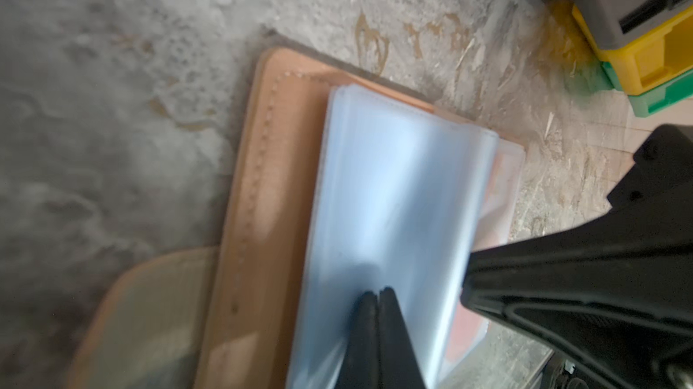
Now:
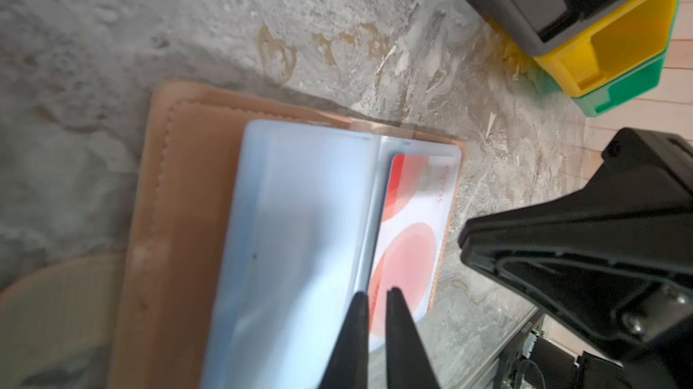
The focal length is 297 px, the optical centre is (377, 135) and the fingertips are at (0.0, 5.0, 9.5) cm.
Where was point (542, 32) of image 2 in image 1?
[623, 22]
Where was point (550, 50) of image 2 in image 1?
[627, 43]
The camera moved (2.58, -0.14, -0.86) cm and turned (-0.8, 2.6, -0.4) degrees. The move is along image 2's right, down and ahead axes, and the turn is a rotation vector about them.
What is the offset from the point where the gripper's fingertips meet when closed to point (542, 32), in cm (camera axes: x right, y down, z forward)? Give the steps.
In image 1: (623, 22)
Lens distortion: small
Corrected for the turn = (623, 22) rotated by (0.8, -2.6, 0.4) degrees = (603, 23)
Shift in x = 603 - 542 = 61 px
Pixels from centre = 603 - 377 = 226 px
Depth = (focal length * move right - pixels from centre * move ahead) / shift = (297 * 2.58 - 226 * (-0.86)) / 61 = (766.26 - (-194.36)) / 61 = 960.62 / 61 = 15.7 cm
Right of the camera ≈ 8.7 cm
Down from the camera ≈ -5.1 cm
Offset = (right, down, depth) - fingertips = (8.7, -5.1, 15.7) - (0.0, 5.0, 9.5) = (8.7, -10.1, 6.2) cm
Between the fingers? no
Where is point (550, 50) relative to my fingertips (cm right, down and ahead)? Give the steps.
In image 1: (627, 43)
Lens distortion: small
Corrected for the turn = (627, 43) rotated by (0.8, -2.6, 0.4) degrees = (606, 43)
Shift in x = 606 - 550 = 56 px
Pixels from centre = 606 - 377 = 229 px
Depth = (focal length * move right - pixels from centre * move ahead) / shift = (297 * 2.58 - 229 * (-0.86)) / 56 = (766.26 - (-196.94)) / 56 = 963.2 / 56 = 17.2 cm
Right of the camera ≈ 10.1 cm
Down from the camera ≈ -4.6 cm
Offset = (right, down, depth) - fingertips = (10.1, -4.6, 17.2) - (0.0, 5.0, 9.5) = (10.1, -9.6, 7.7) cm
Between the fingers? no
